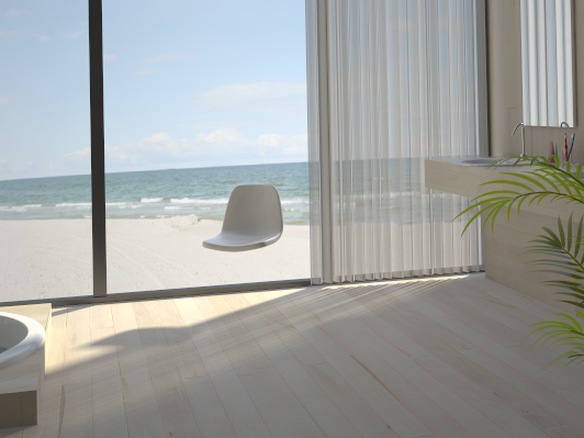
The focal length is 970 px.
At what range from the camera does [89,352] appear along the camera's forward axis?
15.7 feet

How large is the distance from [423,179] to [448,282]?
26.2 inches

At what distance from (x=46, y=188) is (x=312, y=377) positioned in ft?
40.3

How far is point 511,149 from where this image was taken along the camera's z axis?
6021 millimetres

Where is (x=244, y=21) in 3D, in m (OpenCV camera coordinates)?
(-0.80, -3.26, 16.00)

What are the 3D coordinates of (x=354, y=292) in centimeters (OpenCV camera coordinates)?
(38, 44, 594)

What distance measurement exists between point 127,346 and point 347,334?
1.05 meters

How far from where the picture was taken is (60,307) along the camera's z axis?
19.2ft

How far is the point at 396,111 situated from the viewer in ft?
19.9

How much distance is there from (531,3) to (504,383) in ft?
8.34

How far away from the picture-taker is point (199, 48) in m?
16.0

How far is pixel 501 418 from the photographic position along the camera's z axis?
3.54 m

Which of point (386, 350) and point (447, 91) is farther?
point (447, 91)

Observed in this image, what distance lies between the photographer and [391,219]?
6.18 metres

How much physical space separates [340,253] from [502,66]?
1564 millimetres

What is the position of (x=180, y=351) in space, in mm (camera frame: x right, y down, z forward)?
(-508, 606, 4723)

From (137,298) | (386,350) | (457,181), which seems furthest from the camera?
(137,298)

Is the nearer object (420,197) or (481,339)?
(481,339)

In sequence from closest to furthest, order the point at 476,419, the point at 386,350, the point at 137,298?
the point at 476,419 < the point at 386,350 < the point at 137,298

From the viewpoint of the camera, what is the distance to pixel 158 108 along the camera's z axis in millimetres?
16020

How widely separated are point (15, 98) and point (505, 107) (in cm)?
1105

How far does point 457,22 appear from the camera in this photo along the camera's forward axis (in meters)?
6.13

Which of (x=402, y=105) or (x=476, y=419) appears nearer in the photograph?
(x=476, y=419)
